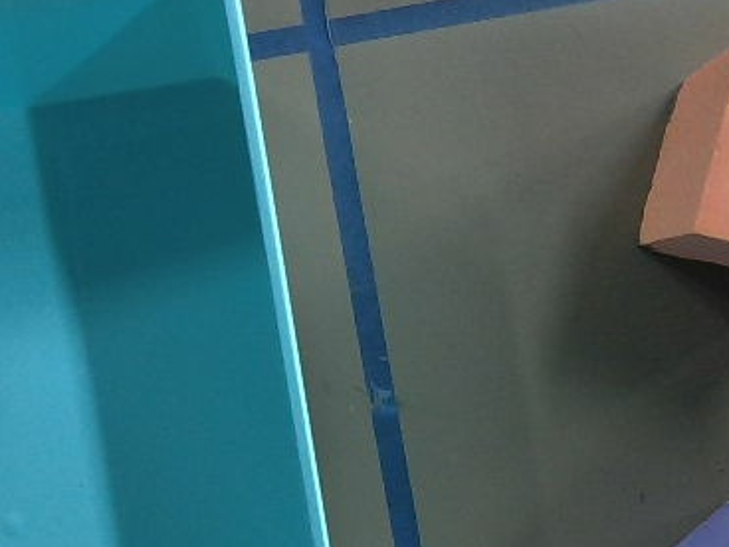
Give me the depth of the surface at <403, 254>. [centimetres] Answer in JSON.
Answer: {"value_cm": 34.2}
Give me the depth of the surface at <111, 193>. [centimetres] Answer in JSON.
Answer: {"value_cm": 34.0}
Give me the depth of the surface at <173, 540>. [centimetres] Answer in JSON.
Answer: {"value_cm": 33.8}
Give me the depth of the surface at <500, 448>. [centimetres] Answer in JSON.
Answer: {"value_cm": 34.1}
Give me the depth of the surface at <315, 353>. [centimetres] Answer in JSON.
Answer: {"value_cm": 34.1}
